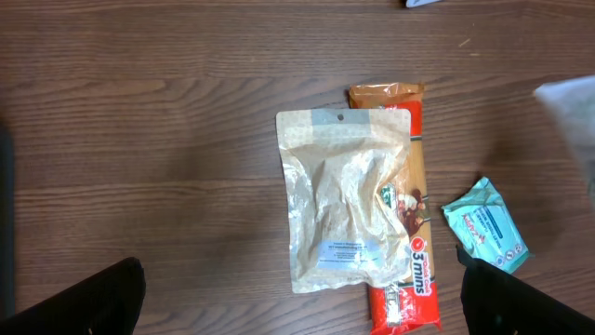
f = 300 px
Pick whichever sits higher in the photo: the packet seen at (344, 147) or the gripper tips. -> The packet seen at (344, 147).
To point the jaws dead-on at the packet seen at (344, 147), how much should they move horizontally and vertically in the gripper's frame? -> Right by 5.3 centimeters, down by 6.1 centimeters.
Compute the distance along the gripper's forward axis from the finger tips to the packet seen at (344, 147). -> 25.8 centimeters.
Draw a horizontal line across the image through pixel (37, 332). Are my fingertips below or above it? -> Above.
